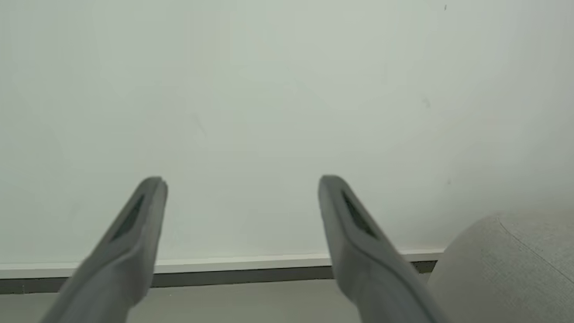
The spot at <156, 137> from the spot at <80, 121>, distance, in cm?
Around 12.5 cm, point to point.
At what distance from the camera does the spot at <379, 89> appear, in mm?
I'd estimate 715 mm.
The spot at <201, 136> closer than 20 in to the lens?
Nope
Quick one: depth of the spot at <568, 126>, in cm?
Its depth is about 90.8 cm.
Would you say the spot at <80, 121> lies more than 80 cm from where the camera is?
Nope
